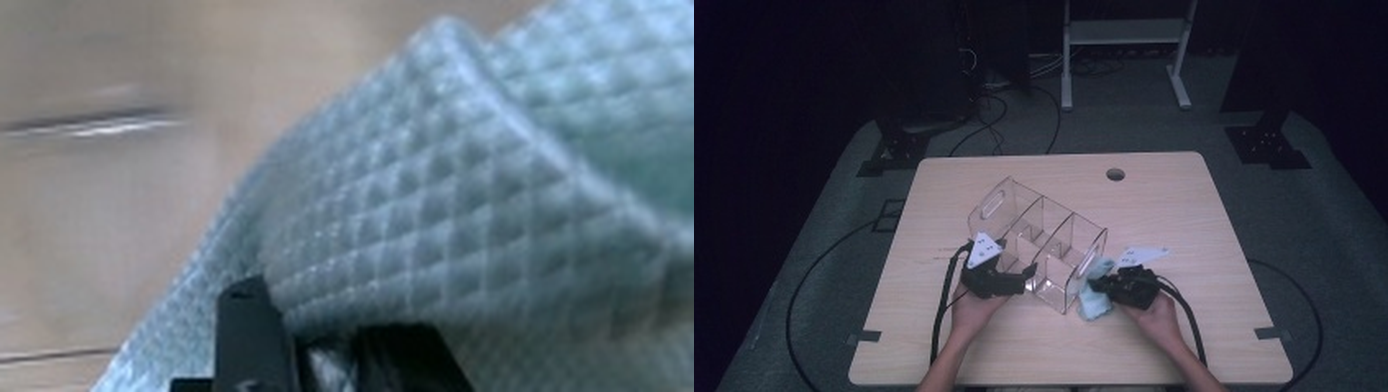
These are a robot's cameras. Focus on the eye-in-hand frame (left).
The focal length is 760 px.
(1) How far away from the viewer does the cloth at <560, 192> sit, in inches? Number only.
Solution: 2.9
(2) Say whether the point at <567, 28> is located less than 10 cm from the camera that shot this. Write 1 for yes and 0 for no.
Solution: 1
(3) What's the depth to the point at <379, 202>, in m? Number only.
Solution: 0.083
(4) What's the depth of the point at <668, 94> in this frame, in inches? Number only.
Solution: 3.0
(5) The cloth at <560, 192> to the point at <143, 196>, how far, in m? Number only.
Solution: 0.127
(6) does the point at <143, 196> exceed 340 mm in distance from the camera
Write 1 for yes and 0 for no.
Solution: 0
